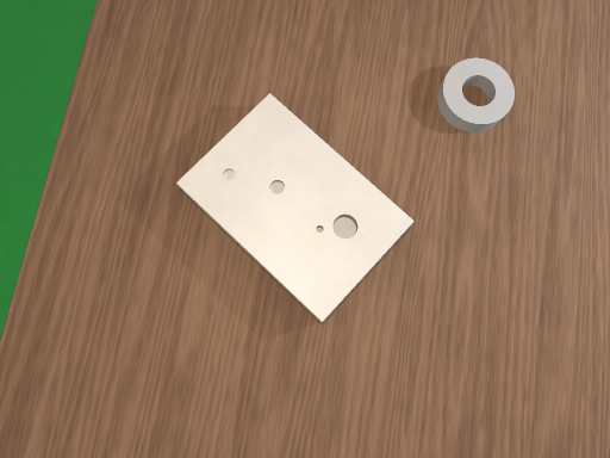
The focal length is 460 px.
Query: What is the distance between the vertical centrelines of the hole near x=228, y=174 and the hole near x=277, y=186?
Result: 45 mm
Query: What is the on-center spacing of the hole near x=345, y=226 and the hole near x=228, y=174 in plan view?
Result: 113 mm
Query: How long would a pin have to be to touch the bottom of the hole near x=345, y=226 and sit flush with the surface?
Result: 11 mm
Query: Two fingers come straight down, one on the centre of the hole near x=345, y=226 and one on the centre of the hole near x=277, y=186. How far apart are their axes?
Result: 69 mm
